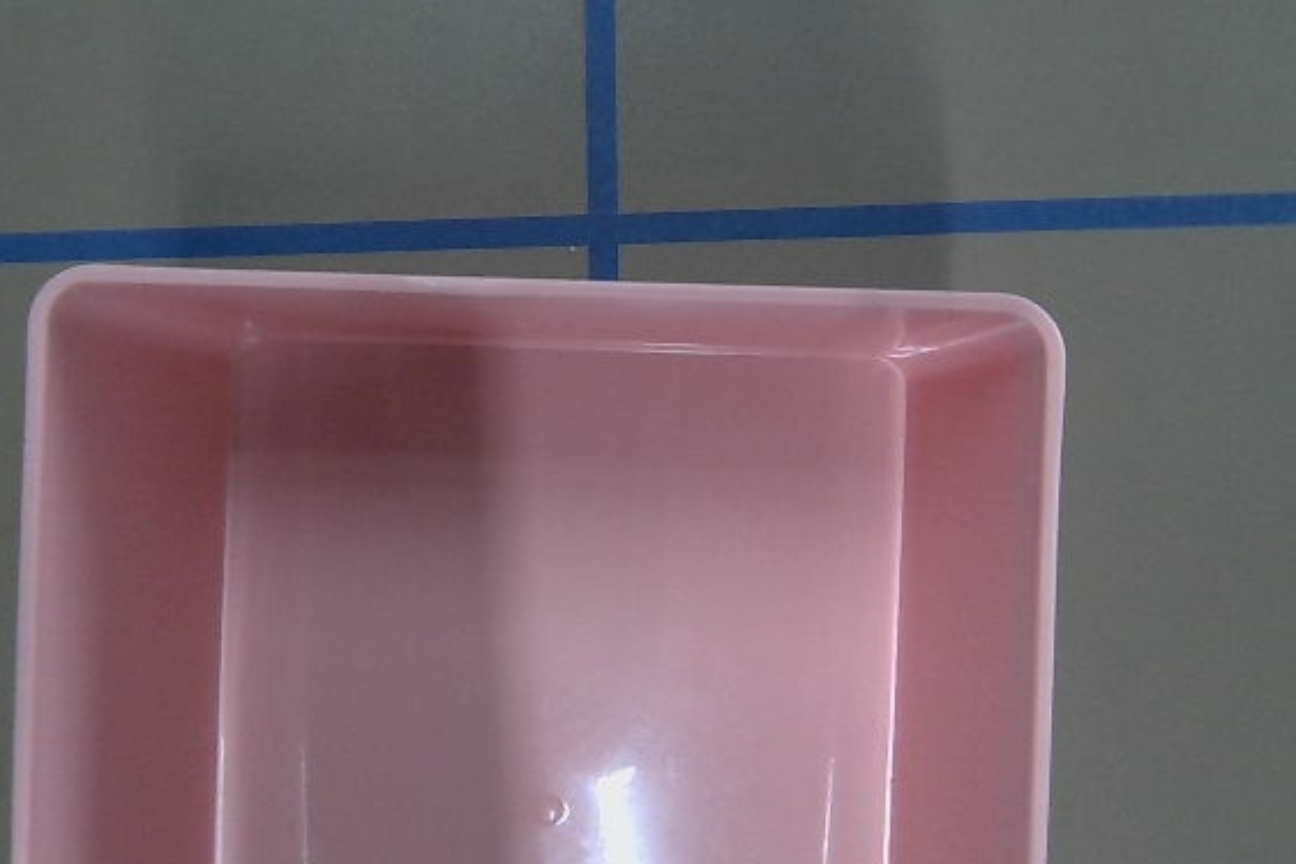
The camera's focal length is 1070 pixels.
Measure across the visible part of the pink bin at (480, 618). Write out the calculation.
Actual size ≈ 24.7 cm
Edge pixels: (20, 608), (1051, 640)
Size in the image = √((1051 − 20)² + (640 − 608)²) = 1031 px
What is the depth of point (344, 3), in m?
0.356
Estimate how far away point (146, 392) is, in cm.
30.4
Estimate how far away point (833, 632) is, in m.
0.348
